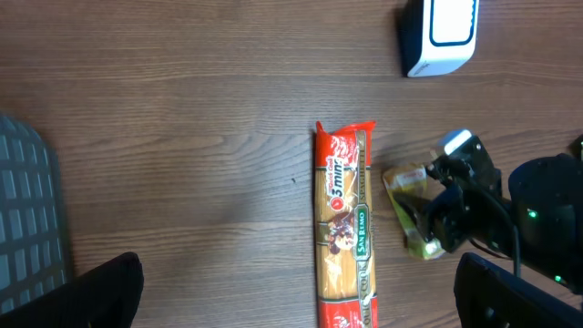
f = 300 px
What left-right shift would put the TCP in line with the grey gridded plastic basket seen at [35, 258] in cm? left 24.9 centimeters
From this vantage point, how far off is the grey gridded plastic basket seen at [35, 258] in cm? ~28.2 centimeters
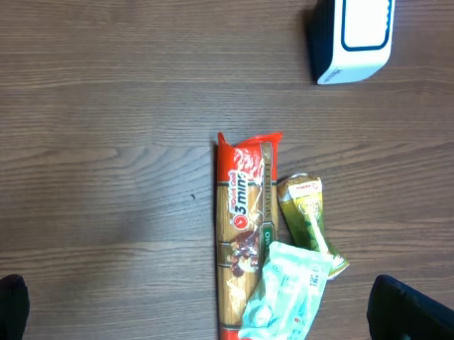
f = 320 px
What left-right shift would put the TCP in line with the blue-white packet seen at [283, 302] in cm? right 11.1 centimeters
From this vantage point, how far off is the blue-white packet seen at [283, 302] in cm? ~38.4 centimeters
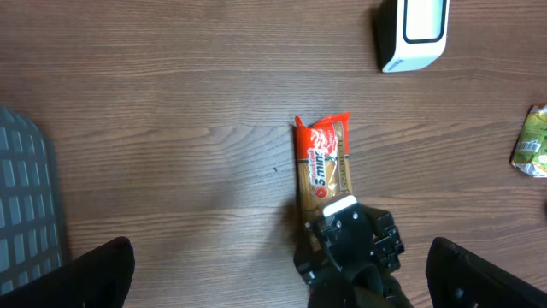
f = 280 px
What left-right shift would put the TCP in line with the grey gridded plastic basket seen at [32, 239] in cm? left 25.0 centimeters
From this vantage point, how far off is the grey gridded plastic basket seen at [32, 239] in cm? ~28.4 centimeters
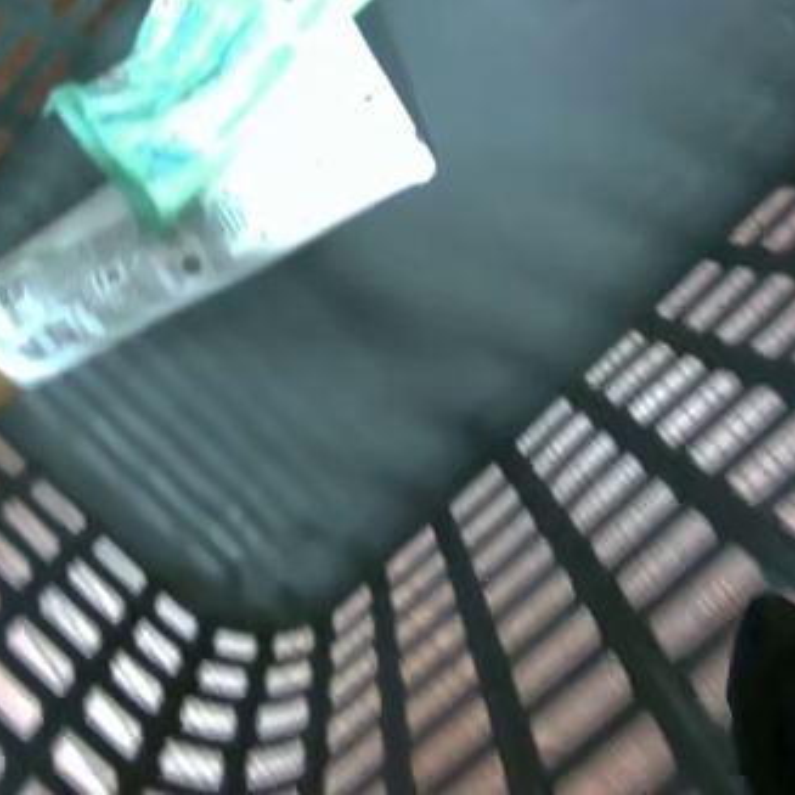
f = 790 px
What left-right shift would put the TCP in line with the basket seen at [358, 548] in cm? right 2.6 centimeters
From this vantage point, how far off is the basket seen at [358, 548] in cm? ~34.3 centimeters
